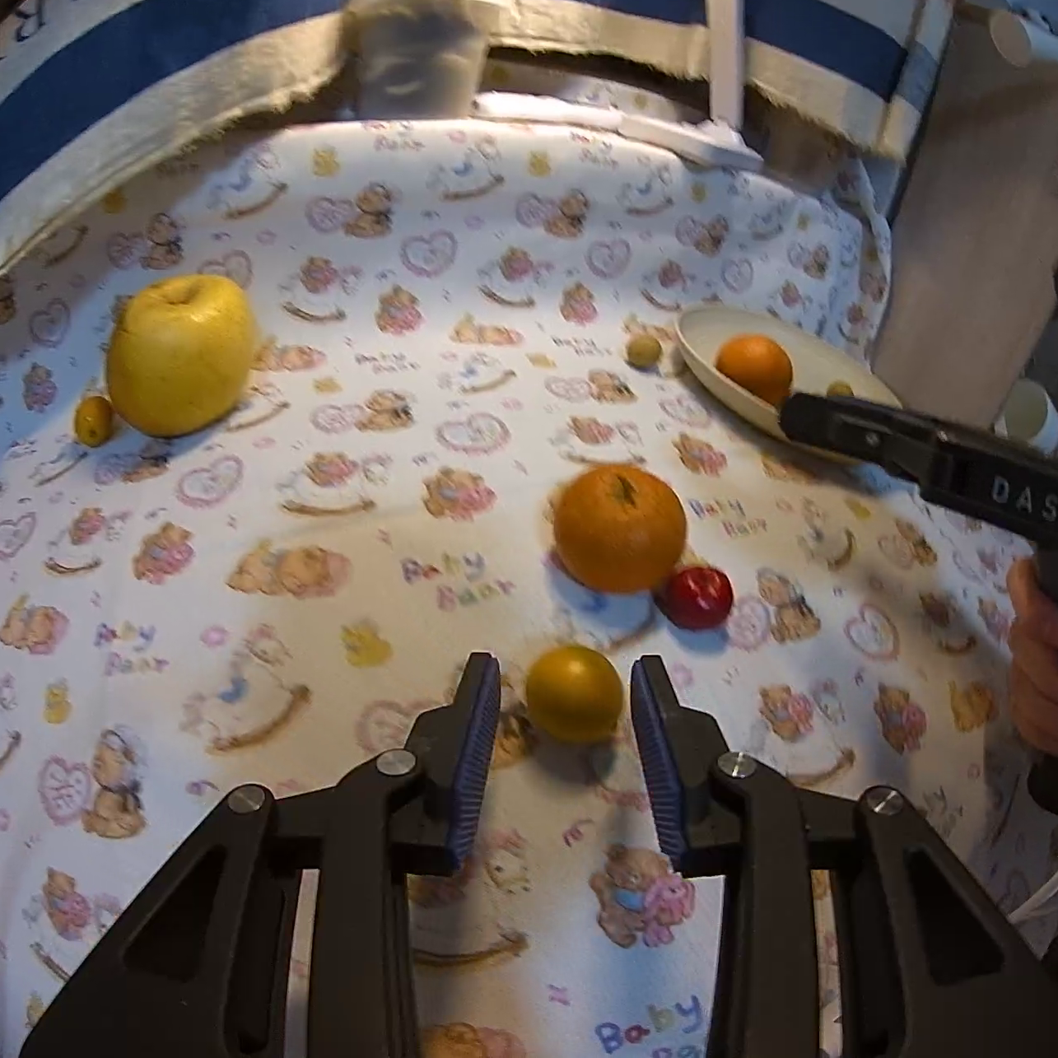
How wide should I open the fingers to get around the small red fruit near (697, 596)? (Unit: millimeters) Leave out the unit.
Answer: 29
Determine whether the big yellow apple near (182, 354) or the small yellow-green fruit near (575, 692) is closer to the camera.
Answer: small yellow-green fruit
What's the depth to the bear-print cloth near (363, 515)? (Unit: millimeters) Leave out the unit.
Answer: 196
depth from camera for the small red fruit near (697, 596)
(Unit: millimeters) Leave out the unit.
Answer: 175
